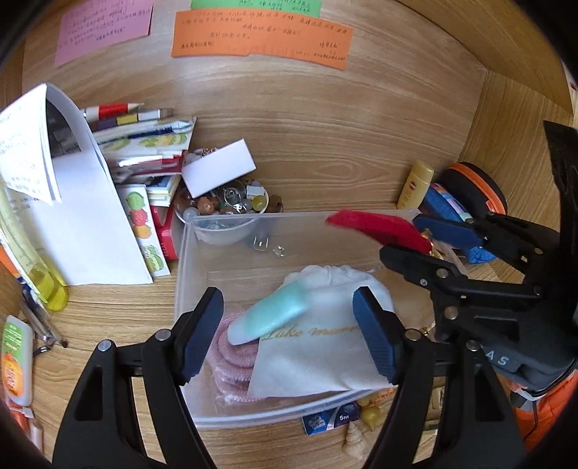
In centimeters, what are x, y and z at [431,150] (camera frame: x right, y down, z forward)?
(26.5, -15.8, 33.6)

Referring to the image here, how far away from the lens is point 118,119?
5.88 inches

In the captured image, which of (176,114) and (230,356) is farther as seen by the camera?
(176,114)

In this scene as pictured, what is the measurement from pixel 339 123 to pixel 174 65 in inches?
8.81

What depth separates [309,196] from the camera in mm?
342

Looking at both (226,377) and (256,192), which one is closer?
(226,377)

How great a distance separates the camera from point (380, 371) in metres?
0.071

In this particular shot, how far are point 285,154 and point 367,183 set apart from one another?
0.156 metres

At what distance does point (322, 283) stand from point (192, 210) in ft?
0.474

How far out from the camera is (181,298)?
126 millimetres

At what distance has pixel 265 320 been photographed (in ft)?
0.421

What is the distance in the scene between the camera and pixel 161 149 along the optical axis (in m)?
0.144

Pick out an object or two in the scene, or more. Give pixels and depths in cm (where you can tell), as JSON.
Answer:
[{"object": "white drawstring bag", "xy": [325, 346], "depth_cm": 11.6}, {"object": "clear plastic bin", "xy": [184, 253]}]

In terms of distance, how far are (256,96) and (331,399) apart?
288 millimetres

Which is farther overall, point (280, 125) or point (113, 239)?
point (280, 125)

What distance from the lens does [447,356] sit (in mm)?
60

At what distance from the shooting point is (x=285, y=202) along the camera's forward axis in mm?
336

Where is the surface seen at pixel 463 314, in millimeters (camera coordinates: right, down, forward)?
(75, 34, 70)
